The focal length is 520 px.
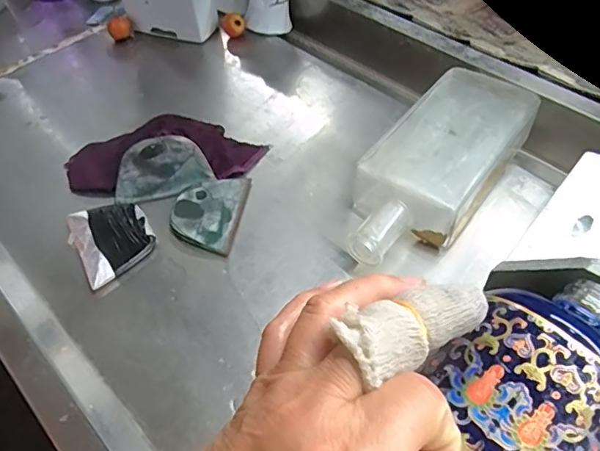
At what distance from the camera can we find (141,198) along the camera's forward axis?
0.461 metres

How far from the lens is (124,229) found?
1.423ft

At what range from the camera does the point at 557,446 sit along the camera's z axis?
188mm

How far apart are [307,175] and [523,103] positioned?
0.200 metres

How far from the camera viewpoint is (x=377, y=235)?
384 millimetres

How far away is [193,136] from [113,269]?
149 millimetres

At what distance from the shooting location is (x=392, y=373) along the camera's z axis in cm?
17.7

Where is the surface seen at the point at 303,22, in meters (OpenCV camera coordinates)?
(0.004, -0.250, 0.639)

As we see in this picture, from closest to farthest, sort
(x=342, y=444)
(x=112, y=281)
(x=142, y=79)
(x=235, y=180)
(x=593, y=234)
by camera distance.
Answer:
1. (x=342, y=444)
2. (x=593, y=234)
3. (x=112, y=281)
4. (x=235, y=180)
5. (x=142, y=79)

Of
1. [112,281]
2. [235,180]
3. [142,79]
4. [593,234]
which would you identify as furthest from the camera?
[142,79]

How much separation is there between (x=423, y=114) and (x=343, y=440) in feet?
1.151

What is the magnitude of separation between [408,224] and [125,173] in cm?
25.0

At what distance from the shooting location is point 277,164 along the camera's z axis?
48.9 cm

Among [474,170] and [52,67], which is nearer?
[474,170]

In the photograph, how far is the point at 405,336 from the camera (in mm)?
179

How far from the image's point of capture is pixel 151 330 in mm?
379

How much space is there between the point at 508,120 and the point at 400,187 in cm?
12.9

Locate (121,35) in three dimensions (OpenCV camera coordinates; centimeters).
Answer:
(-21.8, -23.1, 63.4)

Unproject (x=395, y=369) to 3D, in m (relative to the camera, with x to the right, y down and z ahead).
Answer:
(0.033, 0.049, 0.178)

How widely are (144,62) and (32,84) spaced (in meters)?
0.129

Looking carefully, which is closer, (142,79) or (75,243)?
(75,243)

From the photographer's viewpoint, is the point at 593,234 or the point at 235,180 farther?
the point at 235,180

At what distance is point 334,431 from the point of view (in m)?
0.156
